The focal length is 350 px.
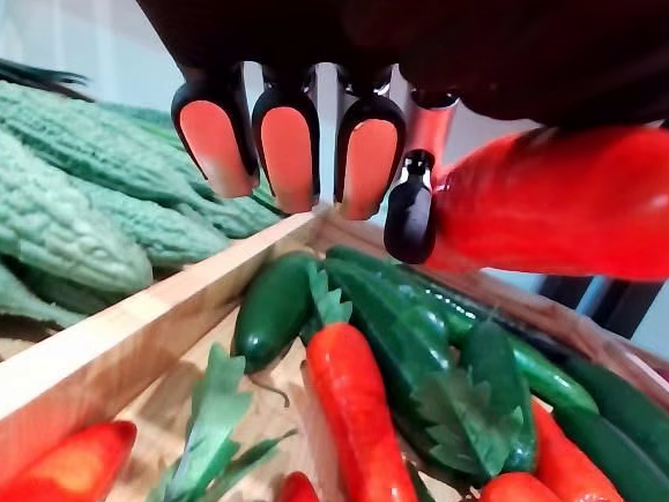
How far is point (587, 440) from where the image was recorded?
0.699 feet

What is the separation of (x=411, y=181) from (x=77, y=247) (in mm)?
147

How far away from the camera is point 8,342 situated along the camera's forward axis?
16.8 centimetres

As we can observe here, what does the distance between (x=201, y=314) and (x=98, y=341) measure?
76mm

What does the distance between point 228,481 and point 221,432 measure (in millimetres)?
20

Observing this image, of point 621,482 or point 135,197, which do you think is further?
point 135,197

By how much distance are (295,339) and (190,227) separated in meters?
0.108

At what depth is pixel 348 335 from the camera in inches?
8.23

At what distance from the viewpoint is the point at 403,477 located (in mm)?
147

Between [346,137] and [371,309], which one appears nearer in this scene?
[346,137]

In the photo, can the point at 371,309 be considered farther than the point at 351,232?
No

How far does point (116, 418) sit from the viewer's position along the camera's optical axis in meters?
0.153

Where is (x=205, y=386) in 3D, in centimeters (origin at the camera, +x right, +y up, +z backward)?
(-5.8, -6.0, -15.4)

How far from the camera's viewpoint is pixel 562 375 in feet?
0.981

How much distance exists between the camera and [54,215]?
0.156 metres

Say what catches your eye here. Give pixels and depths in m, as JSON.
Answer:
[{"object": "carrot", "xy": [557, 202], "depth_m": 0.083}]

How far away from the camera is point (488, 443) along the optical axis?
0.172 m

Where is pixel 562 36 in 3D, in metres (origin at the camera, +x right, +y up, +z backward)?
(0.035, 0.033, -0.054)
